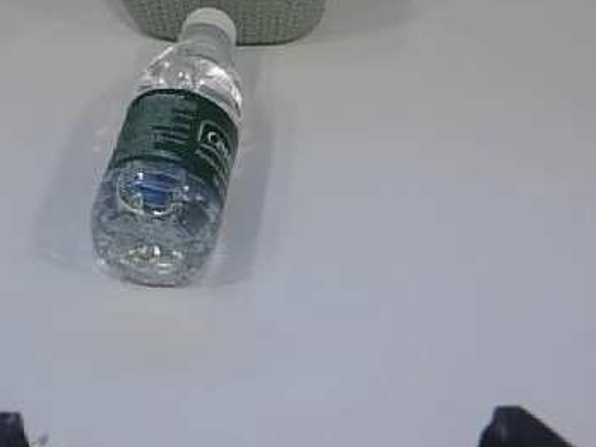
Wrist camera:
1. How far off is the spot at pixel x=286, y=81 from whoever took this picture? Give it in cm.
52.1 cm
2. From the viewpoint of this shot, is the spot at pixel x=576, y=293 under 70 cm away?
yes
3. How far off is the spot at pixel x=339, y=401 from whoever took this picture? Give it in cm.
37.4 cm
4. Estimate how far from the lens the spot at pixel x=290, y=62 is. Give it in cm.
53.2 cm
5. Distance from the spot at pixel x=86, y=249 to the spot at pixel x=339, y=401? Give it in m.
0.153 m
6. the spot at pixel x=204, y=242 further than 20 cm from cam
yes
